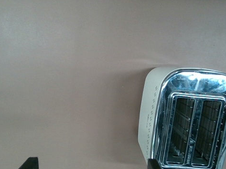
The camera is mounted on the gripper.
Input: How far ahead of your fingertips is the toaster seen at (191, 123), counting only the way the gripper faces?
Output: 7.6 in forward.
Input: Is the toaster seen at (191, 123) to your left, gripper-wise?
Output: no
